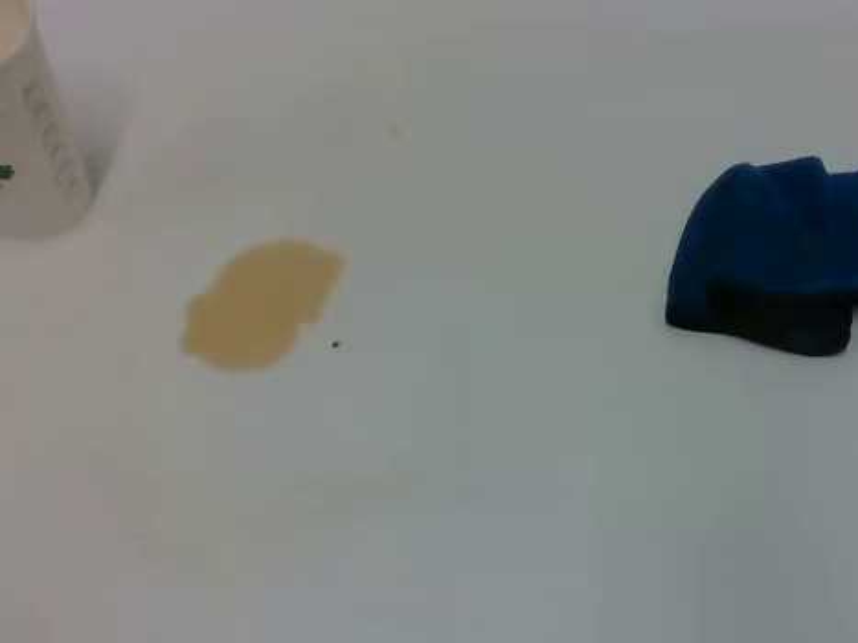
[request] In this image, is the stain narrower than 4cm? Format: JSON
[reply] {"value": false}
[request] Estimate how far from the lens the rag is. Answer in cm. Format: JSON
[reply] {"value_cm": 60.9}
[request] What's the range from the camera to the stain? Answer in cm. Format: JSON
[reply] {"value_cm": 62.3}
